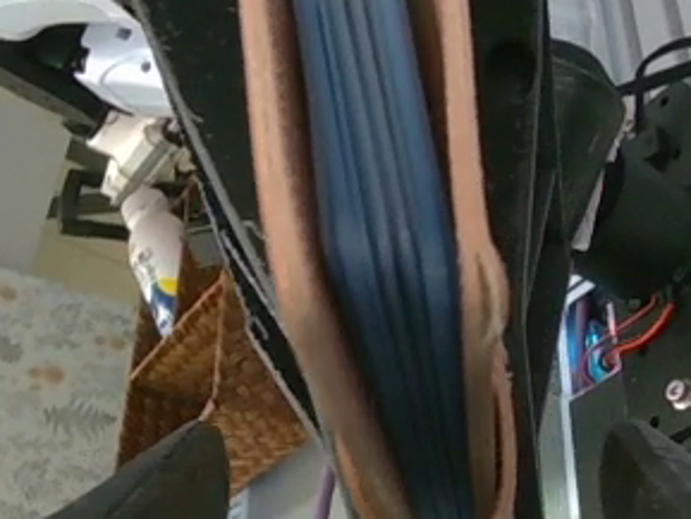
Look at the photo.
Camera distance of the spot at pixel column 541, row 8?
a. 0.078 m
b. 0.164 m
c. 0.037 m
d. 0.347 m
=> b
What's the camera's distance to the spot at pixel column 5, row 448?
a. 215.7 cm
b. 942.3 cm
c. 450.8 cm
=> a
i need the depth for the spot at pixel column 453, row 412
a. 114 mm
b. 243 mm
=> a
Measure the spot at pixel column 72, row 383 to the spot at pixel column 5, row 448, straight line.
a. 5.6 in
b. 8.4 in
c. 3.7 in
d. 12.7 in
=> b
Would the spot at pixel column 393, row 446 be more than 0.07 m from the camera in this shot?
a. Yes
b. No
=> a
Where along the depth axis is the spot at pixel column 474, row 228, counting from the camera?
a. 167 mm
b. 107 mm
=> b
